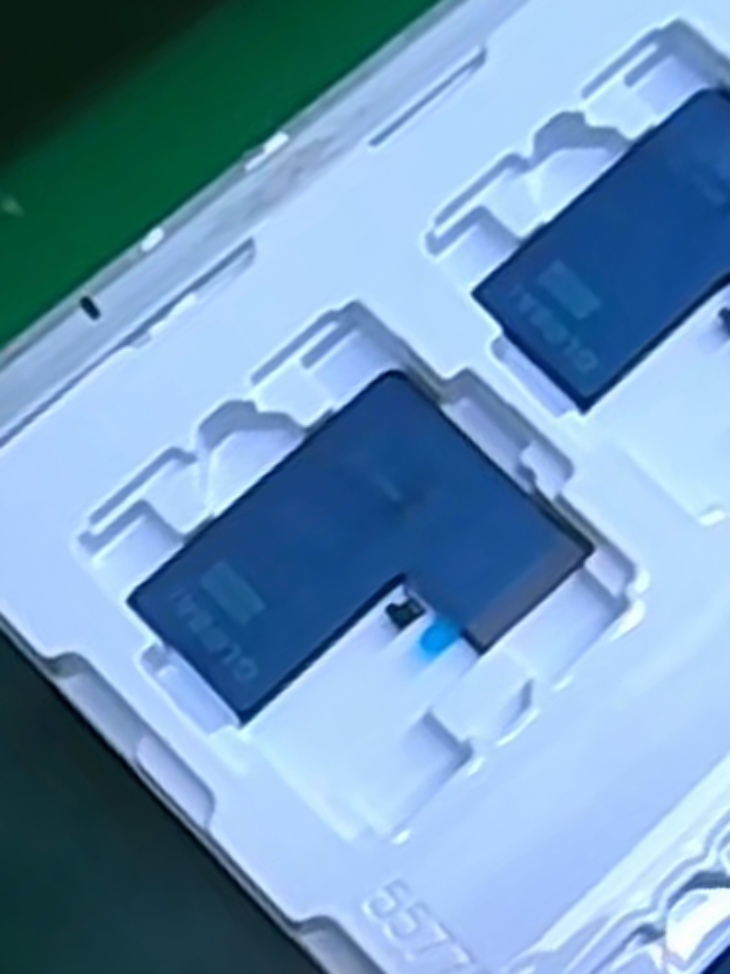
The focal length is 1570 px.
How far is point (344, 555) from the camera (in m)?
0.333
